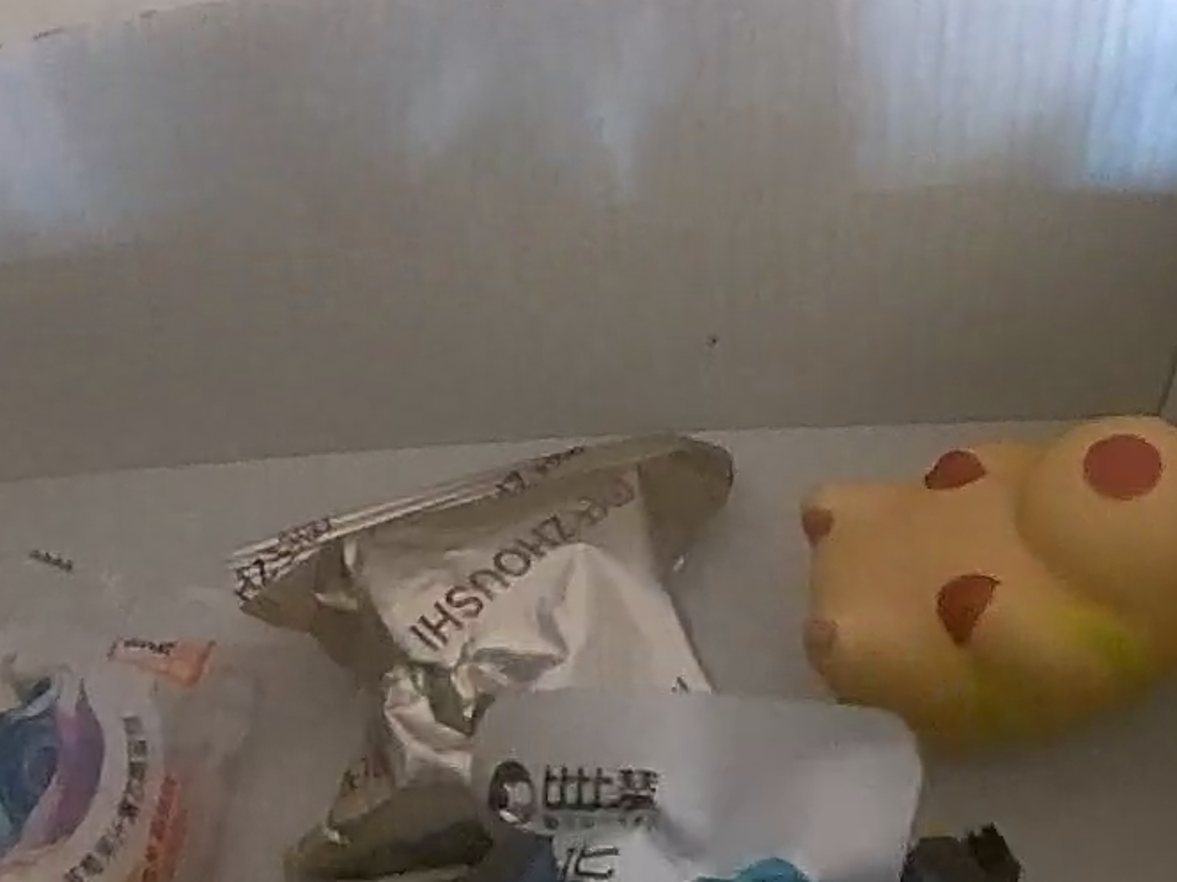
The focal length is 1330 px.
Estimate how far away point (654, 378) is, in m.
0.26
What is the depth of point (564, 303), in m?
0.24
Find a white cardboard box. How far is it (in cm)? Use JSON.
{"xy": [146, 294], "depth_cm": 23.2}
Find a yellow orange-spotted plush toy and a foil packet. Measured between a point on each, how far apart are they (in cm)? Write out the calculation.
Yellow orange-spotted plush toy: pixel (993, 599), depth ≈ 19.2 cm
Foil packet: pixel (520, 574), depth ≈ 20.0 cm
Gap across the image ≈ 7.1 cm
Depth gap = 20.0 - 19.2 = 0.8 cm
Straight-line distance = √(gap across the image² + depth gap²) = √(7.1² + 0.8²) = 7.1 cm
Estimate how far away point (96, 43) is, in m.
0.19
